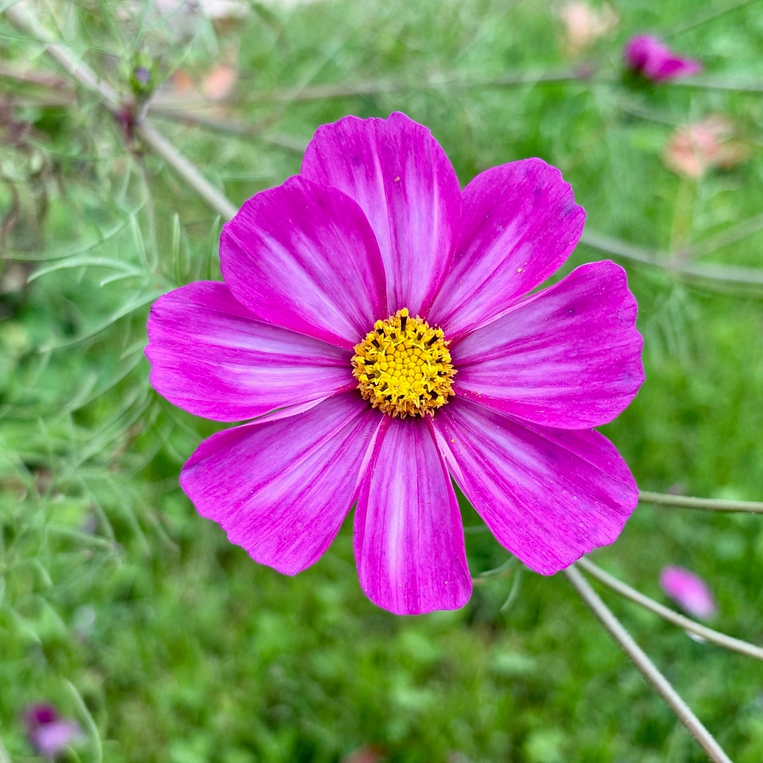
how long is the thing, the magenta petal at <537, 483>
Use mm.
31

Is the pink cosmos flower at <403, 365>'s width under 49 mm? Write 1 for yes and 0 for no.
0

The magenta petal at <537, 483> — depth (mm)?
171

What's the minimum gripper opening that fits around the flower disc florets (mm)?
15

